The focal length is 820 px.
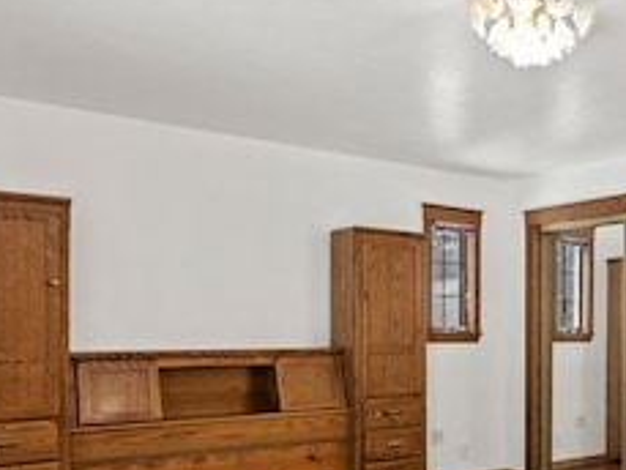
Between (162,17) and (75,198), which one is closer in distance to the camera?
(162,17)

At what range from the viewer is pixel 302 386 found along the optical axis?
5619mm

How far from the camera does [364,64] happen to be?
414 cm

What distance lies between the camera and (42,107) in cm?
534

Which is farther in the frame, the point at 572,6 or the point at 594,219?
the point at 594,219

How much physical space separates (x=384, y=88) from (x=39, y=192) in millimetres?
2096

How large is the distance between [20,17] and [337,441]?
3064 mm

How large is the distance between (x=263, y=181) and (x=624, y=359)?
295cm

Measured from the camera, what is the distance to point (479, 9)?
9.61 ft

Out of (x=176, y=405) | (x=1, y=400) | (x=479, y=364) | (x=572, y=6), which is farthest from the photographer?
(x=479, y=364)

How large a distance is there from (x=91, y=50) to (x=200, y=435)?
7.34ft

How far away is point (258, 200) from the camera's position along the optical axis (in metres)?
5.88

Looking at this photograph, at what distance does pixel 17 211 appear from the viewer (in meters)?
4.83

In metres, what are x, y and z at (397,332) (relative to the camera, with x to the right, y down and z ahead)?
(0.60, 0.69, 5.82)

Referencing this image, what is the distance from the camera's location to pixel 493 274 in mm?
6689

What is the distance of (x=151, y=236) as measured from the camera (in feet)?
18.2

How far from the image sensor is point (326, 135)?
5664mm

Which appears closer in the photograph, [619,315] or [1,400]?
[1,400]

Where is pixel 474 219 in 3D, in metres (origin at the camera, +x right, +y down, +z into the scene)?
(1.32, -0.13, 6.67)

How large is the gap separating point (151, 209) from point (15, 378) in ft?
4.47

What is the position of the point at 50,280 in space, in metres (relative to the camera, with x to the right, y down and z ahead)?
(-1.32, 0.27, 4.84)

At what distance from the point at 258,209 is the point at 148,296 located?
3.06 feet

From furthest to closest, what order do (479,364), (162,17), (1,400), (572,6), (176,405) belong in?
(479,364), (176,405), (1,400), (162,17), (572,6)
